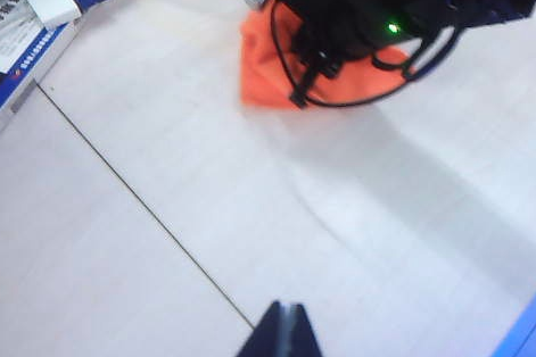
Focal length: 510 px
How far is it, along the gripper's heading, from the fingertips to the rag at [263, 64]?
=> Around 0.394 m forward.
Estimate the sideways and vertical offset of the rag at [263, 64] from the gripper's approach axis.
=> Move 0.067 m left and 0.130 m down.
